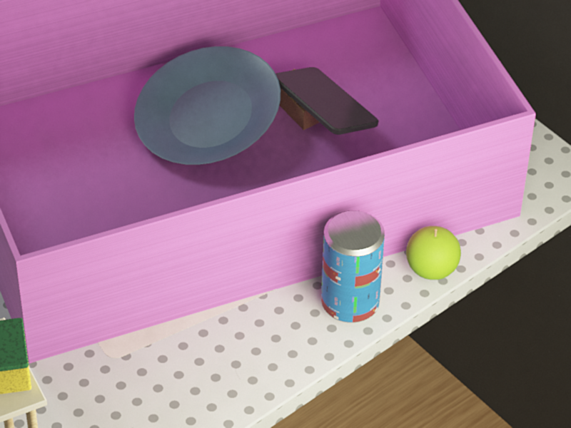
The plate at column 207, row 105 — depth? -> 8.1 ft
depth of the surface at column 272, row 83 -> 8.0 ft
Does the surface at column 74, row 50 fall at a range of less than 4.6 ft from the camera? -> no
How far away does the surface at column 75, row 78 sit from the point where this was shot? -> 8.2 ft
How much is the distance from the can at column 352, row 266 to the plate at column 207, row 105? -> 1.2 ft
From the camera, how far is the can at column 352, row 266? -> 7.2 ft
Taking 10 ft as the threshold, is the phone at column 326, row 100 beyond it from the camera? -> no
Depth to the surface at column 28, row 20, please. -> 7.9 ft
